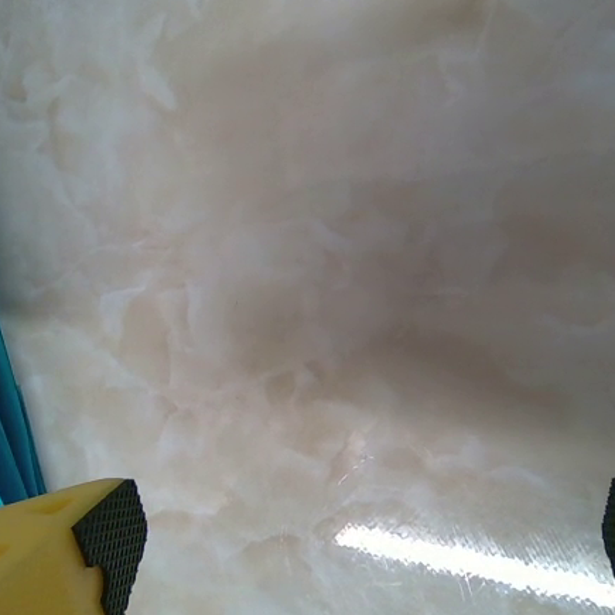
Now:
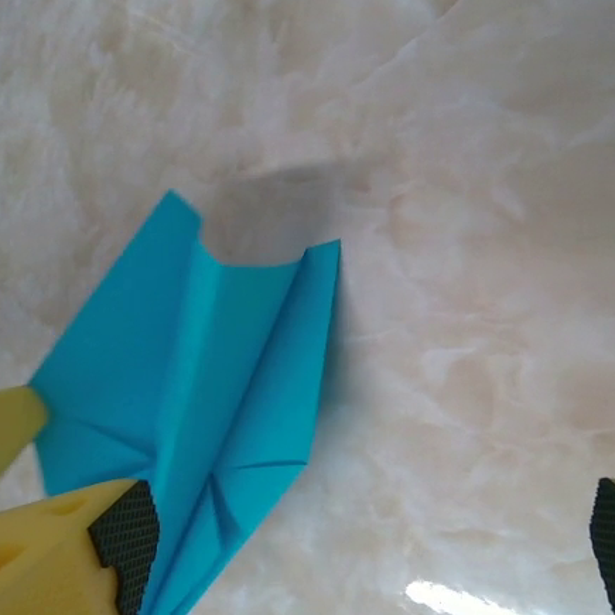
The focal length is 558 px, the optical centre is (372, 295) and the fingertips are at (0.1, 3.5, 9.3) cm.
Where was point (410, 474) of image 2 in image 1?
[105, 451]
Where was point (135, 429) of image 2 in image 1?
out of view
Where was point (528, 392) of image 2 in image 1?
[199, 334]
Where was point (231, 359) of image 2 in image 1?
out of view
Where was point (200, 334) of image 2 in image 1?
out of view
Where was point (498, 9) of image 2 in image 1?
out of view
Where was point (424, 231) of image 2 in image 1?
[83, 141]
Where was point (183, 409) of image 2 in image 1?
out of view
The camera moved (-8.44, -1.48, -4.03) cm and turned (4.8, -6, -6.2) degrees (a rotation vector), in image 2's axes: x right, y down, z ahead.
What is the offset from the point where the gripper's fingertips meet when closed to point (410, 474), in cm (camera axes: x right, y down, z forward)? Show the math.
Match in image 1: (105, 451)
Lens distortion: small
Corrected for the turn = (105, 451) rotated by (-4.8, 6, 6.2) degrees = (151, 468)
Disparity in x = 151 - 410 = -259 px
Pixels from centre = 151 - 372 = -221 px
Depth = (focal length * move right - pixels from centre * move ahead) / disparity = (558 * (-8.44) - (-221) * (-4.03)) / (-259) = (-4709.52 - 890.63) / (-259) = -5600.15 / (-259) = 21.6 cm
Right of the camera = (x - centre x) * depth / focal length = (410 - 372) * 21.6 / 558 = 1.5 cm
Down from the camera = (y - centre y) * depth / focal length = (474 - 295) * 21.6 / 558 = 6.9 cm
From the fingertips = (right, down, depth) - fingertips = (1.5, 6.9, 21.6) - (0.1, 3.5, 9.3) = (1.4, 3.4, 12.3) cm
Between the fingers? no
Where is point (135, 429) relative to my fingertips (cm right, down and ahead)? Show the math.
Match in image 1: out of view, so can't triangulate
Depth by eye ~ 21.3 cm
Right of the camera = (x - centre x) * depth / focal length = (135 - 372) * 21.3 / 558 = -9.0 cm
Down from the camera = (y - centre y) * depth / focal length = (429 - 295) * 21.3 / 558 = 5.1 cm
From the fingertips = (right, down, depth) - fingertips = (-9.0, 5.1, 21.3) - (0.1, 3.5, 9.3) = (-9.1, 1.6, 12.0) cm
Between the fingers? no
